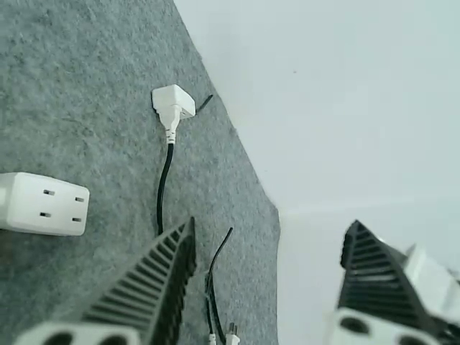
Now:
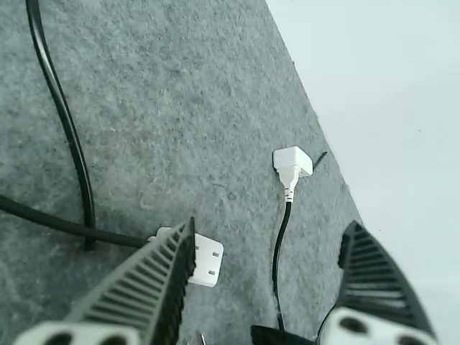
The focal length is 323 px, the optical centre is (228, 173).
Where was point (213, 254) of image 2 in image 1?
[76, 199]
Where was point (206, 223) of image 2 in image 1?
[66, 168]
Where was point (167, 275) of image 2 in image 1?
on the gripper
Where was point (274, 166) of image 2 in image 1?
[153, 106]
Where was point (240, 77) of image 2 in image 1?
[103, 1]
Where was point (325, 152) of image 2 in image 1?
[211, 95]
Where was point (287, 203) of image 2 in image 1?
[169, 145]
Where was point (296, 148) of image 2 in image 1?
[175, 86]
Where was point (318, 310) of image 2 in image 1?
[210, 248]
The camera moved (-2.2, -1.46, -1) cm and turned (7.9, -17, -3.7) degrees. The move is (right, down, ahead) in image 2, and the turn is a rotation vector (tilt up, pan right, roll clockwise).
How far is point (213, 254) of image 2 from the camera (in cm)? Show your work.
In image 1: (76, 199)
Lens distortion: small
With the camera's turn undone = (76, 199) rotated by (-7.9, 17, 3.7) degrees = (177, 234)
Parallax in x = 177 - 213 = -36 px
Pixels from centre = 177 - 228 = -51 px
Depth = (focal length * move right - pixels from centre * move ahead) / parallax = (323 * (-2.2) - (-51) * (-1)) / (-36) = (-710.6 - 51) / (-36) = -761.6 / (-36) = 21.2 cm
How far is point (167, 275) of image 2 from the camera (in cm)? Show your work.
In image 1: it moves with the camera, so can't triangulate
Estimated depth: about 9.5 cm
